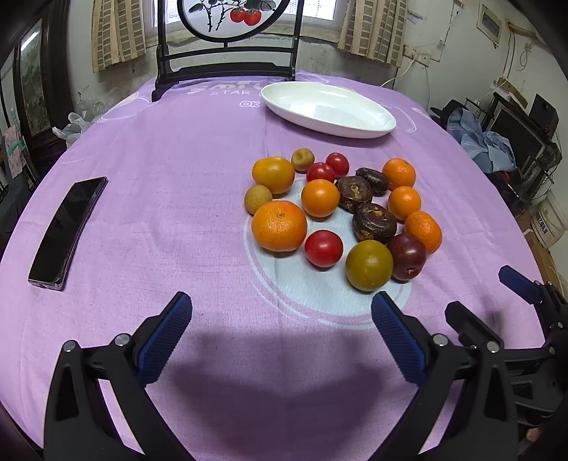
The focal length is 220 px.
In reality, the large orange located at (279, 226) is four centimetres wide.
Taking depth into account, the white oval plate located at (322, 107) and the green-yellow fruit located at (257, 195) are thirty-one centimetres apart.
